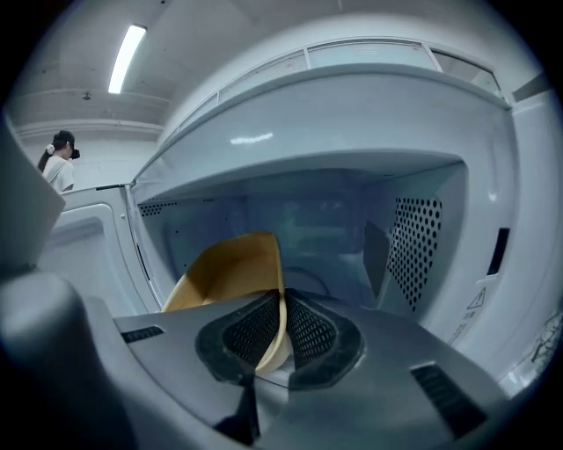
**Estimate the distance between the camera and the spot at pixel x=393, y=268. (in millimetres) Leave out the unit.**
94

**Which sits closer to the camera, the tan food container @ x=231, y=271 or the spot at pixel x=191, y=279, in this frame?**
spot at pixel x=191, y=279

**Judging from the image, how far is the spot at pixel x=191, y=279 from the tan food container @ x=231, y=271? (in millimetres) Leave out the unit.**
56

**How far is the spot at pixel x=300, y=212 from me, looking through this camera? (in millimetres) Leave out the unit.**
324

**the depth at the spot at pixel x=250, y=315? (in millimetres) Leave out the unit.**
69

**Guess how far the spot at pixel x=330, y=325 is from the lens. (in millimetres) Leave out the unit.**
56

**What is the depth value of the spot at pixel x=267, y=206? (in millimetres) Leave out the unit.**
351

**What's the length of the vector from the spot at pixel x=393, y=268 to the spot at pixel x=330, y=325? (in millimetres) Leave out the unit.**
84

